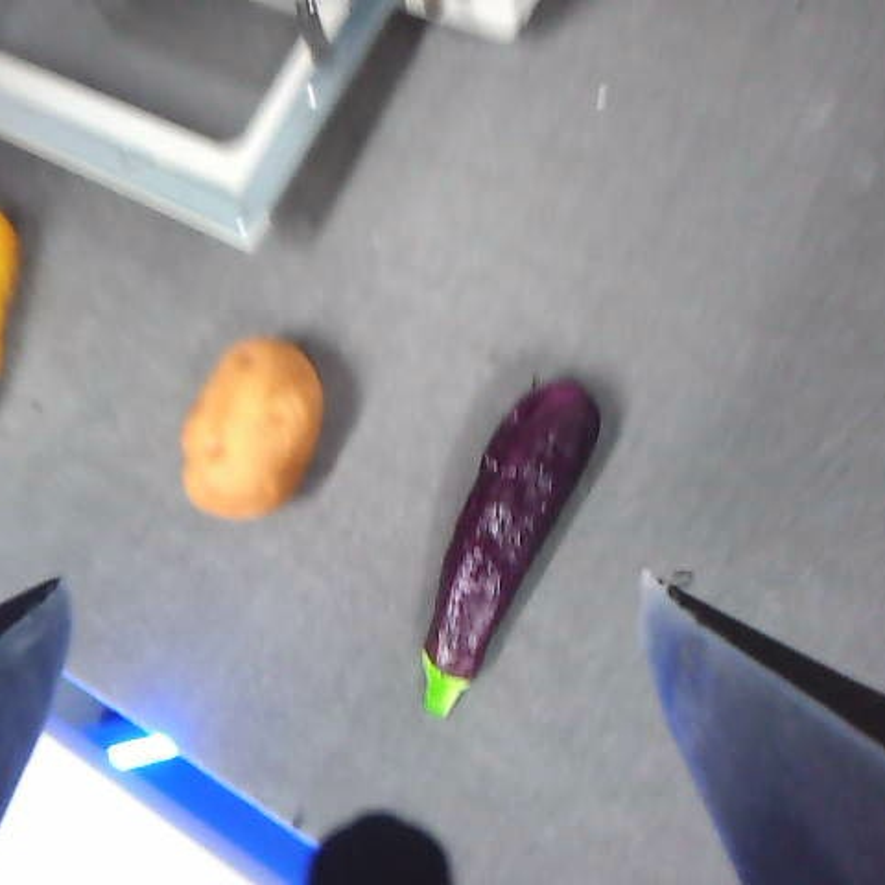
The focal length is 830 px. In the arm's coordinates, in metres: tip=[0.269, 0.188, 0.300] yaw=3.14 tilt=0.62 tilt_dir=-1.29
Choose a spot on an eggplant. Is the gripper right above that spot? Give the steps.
Eggplant: pixel (511, 520)
Spot straight below the gripper: (470, 618)
Error right in the picture ~ 0.019 m
Error up in the picture ~ 0.043 m
Picture right, in the arm's axes = (cos(yaw), sin(yaw)) = (cos(3.14), sin(3.14)) = (-1.000, 0.002)
Picture up, in the arm's axes = (-sin(yaw), cos(yaw)) = (-0.002, -1.000)
Move = error right * picture right + error up * picture up = 0.019 * (-1.000, 0.002) + 0.043 * (-0.002, -1.000) = (-0.019, -0.043) m
Target = tip + move = (0.269, 0.188) + (-0.019, -0.043) = (0.250, 0.145) m
Length of the move = sqrt((-0.019)**2 + (-0.043)**2) = 0.047 m
Lined up (within 0.02 m)? 0.047 >= 0.02, so no
